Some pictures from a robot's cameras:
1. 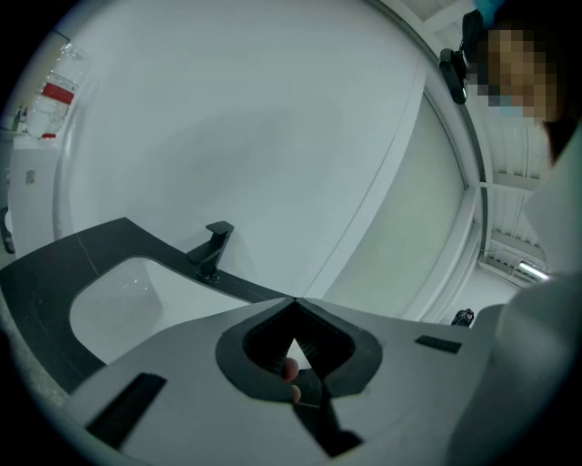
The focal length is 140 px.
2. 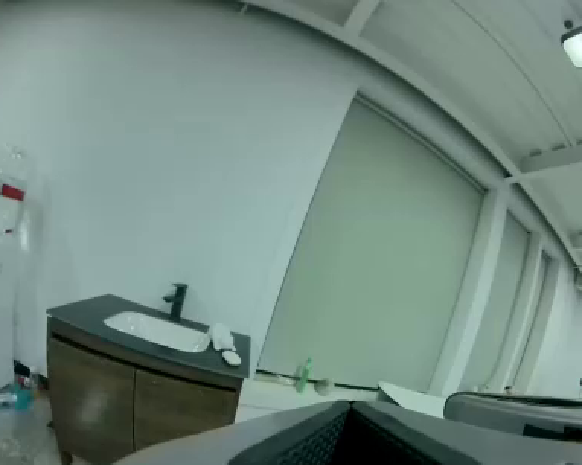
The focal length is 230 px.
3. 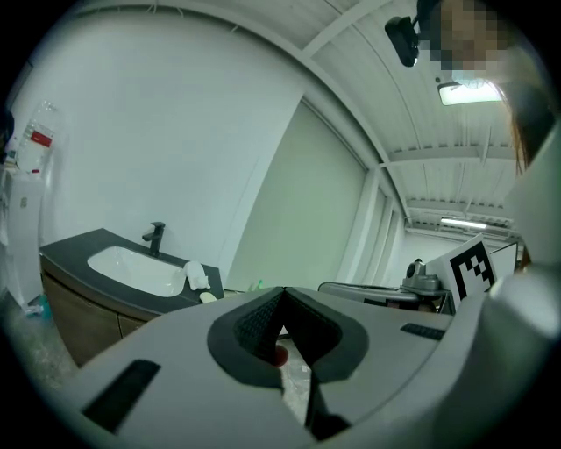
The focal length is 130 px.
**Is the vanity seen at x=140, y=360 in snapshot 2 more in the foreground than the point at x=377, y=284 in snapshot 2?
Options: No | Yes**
Yes

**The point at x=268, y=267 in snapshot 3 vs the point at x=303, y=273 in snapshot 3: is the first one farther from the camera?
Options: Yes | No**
No

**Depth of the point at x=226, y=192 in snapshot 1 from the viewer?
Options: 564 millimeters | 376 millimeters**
376 millimeters

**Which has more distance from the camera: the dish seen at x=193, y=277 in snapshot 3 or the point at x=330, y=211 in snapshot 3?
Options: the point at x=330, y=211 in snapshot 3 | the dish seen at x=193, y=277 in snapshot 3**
the point at x=330, y=211 in snapshot 3

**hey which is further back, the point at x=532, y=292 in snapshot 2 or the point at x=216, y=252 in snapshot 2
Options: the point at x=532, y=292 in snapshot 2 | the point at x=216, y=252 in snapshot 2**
the point at x=532, y=292 in snapshot 2

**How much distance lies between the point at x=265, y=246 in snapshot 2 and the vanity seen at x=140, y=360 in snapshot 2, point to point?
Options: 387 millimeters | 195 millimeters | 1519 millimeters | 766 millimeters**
766 millimeters

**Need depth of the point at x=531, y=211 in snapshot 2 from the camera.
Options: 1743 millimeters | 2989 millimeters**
1743 millimeters

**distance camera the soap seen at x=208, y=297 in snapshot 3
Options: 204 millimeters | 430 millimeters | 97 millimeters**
430 millimeters

